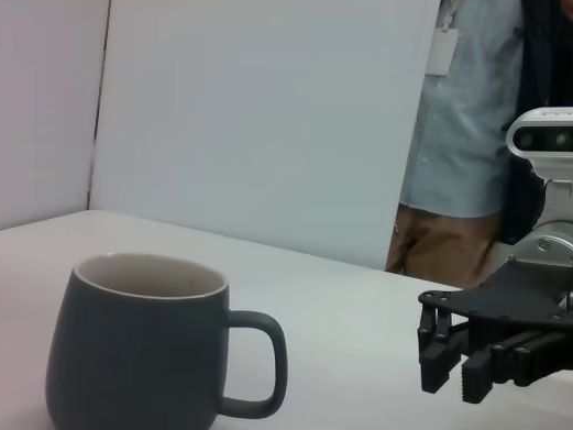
For the log: distance between pixel [233, 221] and the cup located at [136, 359]?
546 millimetres

For the log: distance between pixel [169, 160] and pixel [24, 158]?
190 millimetres

For the log: distance between pixel [569, 428] and pixel [23, 309]?
427 millimetres

For the log: distance between pixel [324, 151] and pixel [389, 125]?
87 millimetres

Need depth of the cup located at [136, 359] from the camera.
345 millimetres

How far from the camera would you say pixel [389, 125] is?
831 millimetres

Which has the larger distance to the camera, pixel [24, 158] or pixel [169, 160]?
Pixel [169, 160]

closest to cam between pixel [23, 309] and pixel [233, 221]?
Pixel [23, 309]

